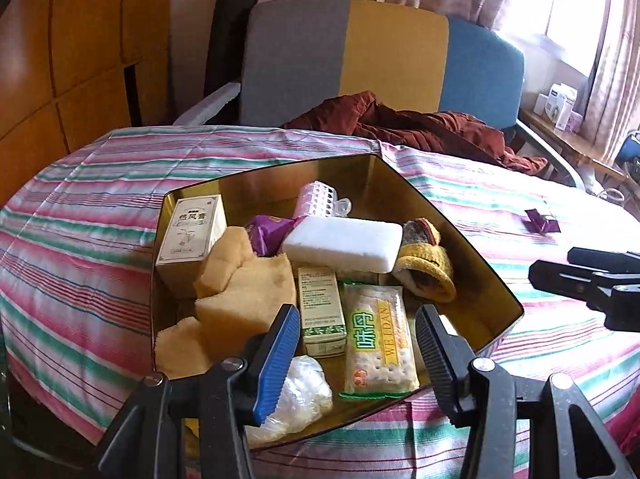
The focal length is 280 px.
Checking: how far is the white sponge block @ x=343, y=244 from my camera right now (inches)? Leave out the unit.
9.2

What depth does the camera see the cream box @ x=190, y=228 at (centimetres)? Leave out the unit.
23.0

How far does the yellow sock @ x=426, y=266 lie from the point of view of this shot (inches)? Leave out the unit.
9.5

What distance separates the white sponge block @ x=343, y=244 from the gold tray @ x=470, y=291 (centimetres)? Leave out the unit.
13.6

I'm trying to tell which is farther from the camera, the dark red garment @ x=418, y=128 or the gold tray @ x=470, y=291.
dark red garment

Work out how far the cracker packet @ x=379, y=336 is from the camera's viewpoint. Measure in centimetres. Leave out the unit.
20.0

